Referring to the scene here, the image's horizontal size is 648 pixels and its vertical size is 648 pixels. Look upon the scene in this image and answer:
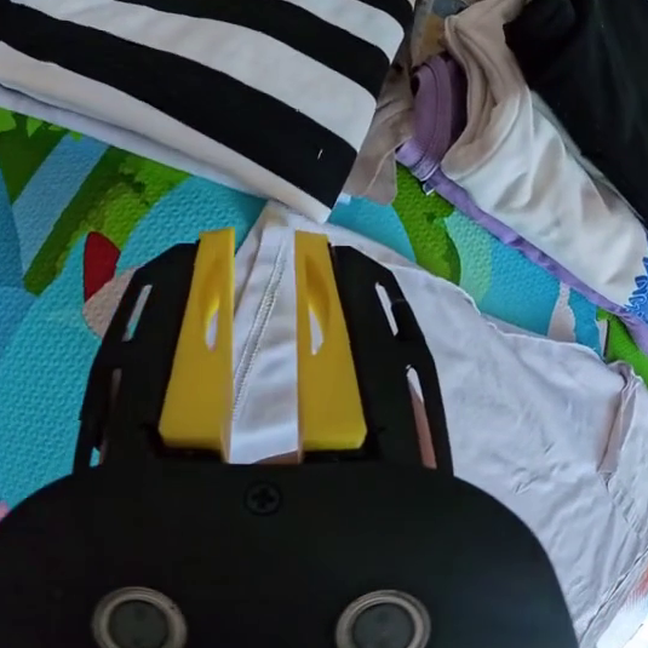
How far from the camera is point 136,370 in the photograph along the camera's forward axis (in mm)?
68

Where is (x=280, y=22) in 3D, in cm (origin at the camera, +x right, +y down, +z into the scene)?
(-1.9, -17.6, 14.8)

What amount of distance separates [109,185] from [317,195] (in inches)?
6.35

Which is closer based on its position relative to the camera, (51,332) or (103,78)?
(103,78)

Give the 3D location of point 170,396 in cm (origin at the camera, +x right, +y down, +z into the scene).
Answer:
(-3.1, 1.6, 6.7)

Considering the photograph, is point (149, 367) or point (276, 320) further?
point (276, 320)

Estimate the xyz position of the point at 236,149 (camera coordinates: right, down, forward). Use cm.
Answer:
(-4.3, -8.8, 15.4)

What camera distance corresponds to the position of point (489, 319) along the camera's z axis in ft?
0.871

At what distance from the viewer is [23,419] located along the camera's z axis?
186 mm

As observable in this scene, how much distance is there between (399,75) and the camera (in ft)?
0.667

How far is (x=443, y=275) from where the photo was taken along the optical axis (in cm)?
26.6

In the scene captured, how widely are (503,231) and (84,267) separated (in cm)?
32.7

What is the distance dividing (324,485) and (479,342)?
0.719 feet

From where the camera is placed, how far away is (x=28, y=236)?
0.187m

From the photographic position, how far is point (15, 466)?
0.596 feet

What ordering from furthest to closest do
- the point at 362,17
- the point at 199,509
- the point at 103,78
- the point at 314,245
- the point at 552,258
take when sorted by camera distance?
the point at 552,258 > the point at 362,17 > the point at 103,78 > the point at 314,245 > the point at 199,509

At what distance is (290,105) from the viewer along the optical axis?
0.502 feet

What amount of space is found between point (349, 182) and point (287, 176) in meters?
0.051

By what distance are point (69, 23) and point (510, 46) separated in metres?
0.304

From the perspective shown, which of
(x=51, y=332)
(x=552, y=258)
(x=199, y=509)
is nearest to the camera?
(x=199, y=509)

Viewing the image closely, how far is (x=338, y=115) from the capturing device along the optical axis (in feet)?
0.532

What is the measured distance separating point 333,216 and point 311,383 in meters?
0.190
